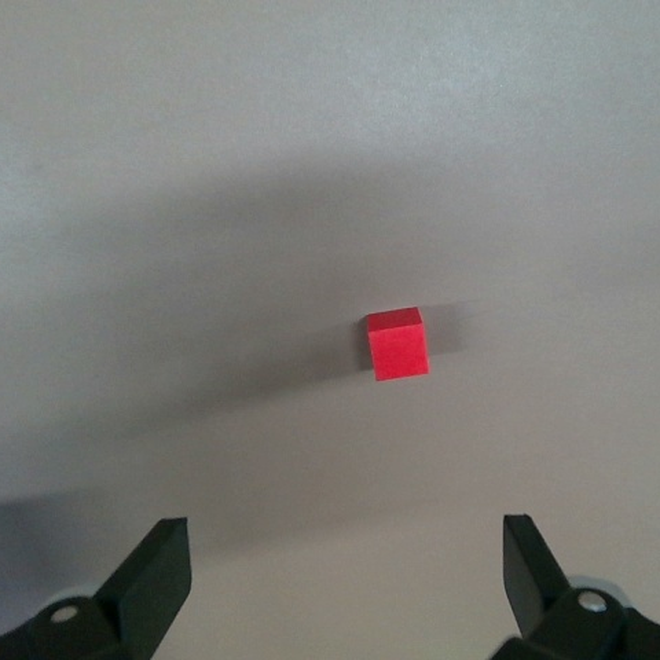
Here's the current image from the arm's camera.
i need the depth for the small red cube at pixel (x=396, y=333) I'd estimate 0.334 m.
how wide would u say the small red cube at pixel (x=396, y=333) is 0.035 m or so.
